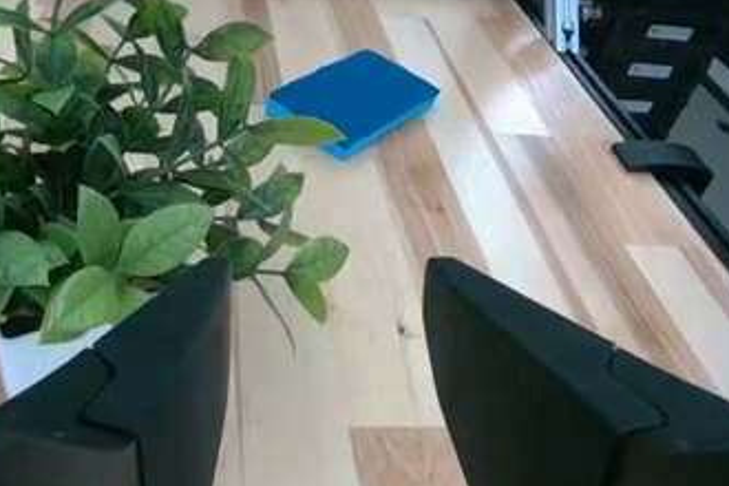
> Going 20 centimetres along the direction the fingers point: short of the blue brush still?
Yes.
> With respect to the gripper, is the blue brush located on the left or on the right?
Right.
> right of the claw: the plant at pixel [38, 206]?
No.
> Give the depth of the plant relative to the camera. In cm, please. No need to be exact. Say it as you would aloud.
Twenty centimetres.
